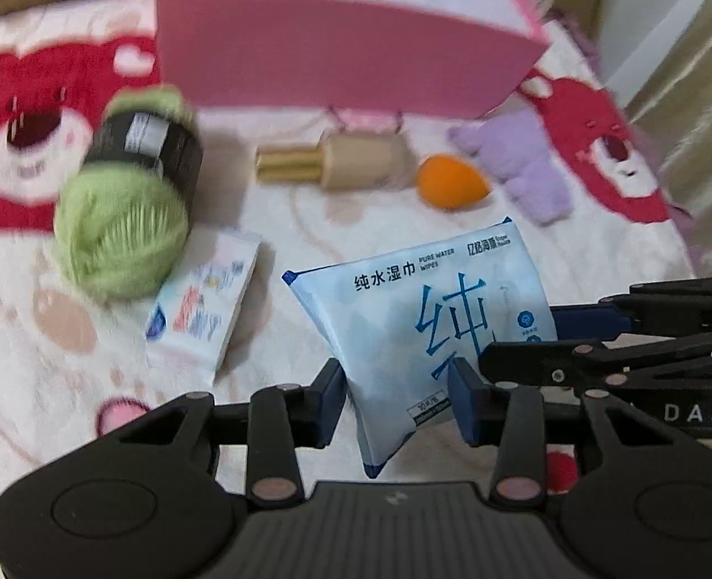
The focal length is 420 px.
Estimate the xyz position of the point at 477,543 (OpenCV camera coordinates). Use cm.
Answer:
(1.6, 3.6, 5.0)

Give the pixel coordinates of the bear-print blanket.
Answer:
(10,317)

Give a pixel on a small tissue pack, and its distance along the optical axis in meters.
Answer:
(200, 306), 0.211 meters

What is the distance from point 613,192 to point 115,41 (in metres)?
0.505

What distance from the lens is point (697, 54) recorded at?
0.459 metres

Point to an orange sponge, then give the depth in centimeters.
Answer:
(451, 183), 28.2 centimeters

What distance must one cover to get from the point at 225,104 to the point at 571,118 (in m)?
0.352

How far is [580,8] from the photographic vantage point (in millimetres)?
571

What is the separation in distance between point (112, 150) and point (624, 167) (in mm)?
476

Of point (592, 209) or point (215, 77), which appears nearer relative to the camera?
point (215, 77)

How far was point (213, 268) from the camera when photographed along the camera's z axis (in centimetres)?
22.4

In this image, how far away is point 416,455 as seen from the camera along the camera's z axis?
0.225 m

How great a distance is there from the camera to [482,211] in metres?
0.310

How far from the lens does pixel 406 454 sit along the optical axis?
224 millimetres

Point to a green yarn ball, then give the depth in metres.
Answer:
[122, 228], 0.178 metres

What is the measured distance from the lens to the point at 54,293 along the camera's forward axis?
203mm

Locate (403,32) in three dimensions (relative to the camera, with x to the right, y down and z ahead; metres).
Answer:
(0.028, -0.169, 0.237)

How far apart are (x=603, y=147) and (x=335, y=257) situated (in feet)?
1.106

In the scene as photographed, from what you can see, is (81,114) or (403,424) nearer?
(403,424)

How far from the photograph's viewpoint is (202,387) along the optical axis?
0.693 ft

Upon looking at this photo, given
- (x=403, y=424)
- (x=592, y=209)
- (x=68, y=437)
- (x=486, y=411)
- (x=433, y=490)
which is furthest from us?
(x=592, y=209)

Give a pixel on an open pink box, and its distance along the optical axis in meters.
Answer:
(334,49), 0.248 meters

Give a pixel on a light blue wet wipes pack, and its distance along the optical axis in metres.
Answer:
(418, 306), 0.159 metres
